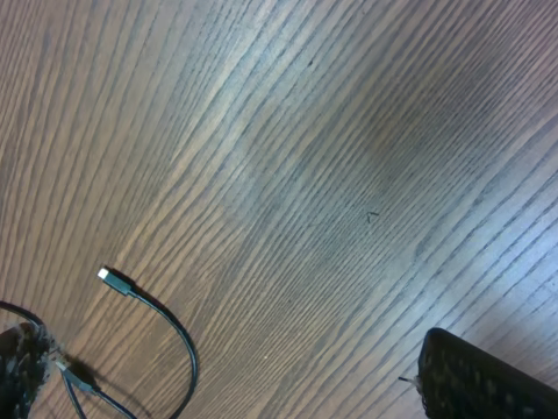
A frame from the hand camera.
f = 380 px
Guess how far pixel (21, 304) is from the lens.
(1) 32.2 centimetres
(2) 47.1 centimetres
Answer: 1
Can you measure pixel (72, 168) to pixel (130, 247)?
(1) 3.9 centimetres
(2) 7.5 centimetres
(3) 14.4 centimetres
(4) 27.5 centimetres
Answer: 2
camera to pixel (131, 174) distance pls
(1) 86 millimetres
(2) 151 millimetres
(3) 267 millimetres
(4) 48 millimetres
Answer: 3
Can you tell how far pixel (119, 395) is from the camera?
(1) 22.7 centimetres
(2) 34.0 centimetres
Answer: 2
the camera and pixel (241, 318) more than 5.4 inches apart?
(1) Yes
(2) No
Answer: 1
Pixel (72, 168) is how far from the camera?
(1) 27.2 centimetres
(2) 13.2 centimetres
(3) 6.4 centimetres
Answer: 1
